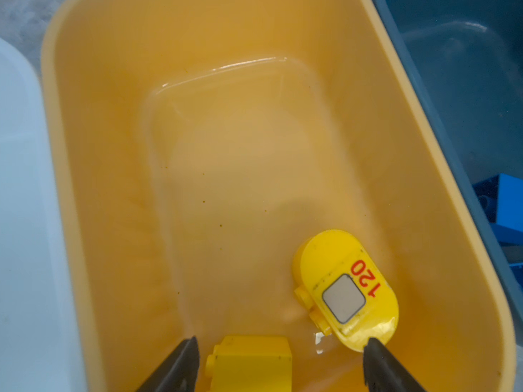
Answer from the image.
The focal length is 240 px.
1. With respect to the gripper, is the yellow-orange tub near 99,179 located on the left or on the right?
left
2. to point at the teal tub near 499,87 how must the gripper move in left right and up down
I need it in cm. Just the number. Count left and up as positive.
(-18.5, 8.7)
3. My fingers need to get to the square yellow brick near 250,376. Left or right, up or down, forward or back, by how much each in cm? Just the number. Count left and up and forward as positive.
(1.4, -3.1, 1.0)
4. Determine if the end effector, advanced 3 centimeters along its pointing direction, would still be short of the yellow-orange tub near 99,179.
yep
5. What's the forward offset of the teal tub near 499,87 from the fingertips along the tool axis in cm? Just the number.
15.9
